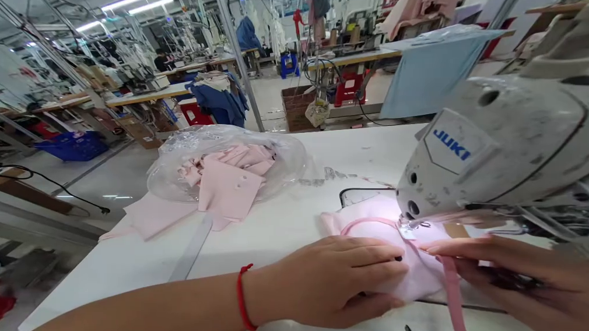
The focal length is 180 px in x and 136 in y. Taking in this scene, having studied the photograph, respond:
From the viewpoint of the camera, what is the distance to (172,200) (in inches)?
11.93

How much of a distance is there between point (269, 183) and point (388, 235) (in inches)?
7.74

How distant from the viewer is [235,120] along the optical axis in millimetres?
1611

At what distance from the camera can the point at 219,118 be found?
164.5 centimetres

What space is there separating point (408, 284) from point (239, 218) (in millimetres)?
222

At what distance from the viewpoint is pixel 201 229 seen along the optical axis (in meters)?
0.258

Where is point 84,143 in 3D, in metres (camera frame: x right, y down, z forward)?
(-3.099, -0.453, 2.267)

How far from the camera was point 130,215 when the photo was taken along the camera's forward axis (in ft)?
0.928

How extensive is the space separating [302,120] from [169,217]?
1.776 meters

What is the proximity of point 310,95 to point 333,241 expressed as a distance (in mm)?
1747

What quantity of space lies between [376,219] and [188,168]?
322 mm

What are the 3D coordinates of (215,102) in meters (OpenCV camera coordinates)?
(-0.641, -0.678, 1.439)

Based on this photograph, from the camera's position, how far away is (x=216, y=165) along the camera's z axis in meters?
0.309

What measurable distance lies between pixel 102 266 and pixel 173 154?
0.254 meters

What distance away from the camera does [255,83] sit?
3784 mm

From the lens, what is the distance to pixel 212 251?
22.9 centimetres

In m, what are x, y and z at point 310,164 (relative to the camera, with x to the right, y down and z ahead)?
(0.030, -0.002, 0.376)

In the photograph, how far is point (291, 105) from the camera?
1.727 metres
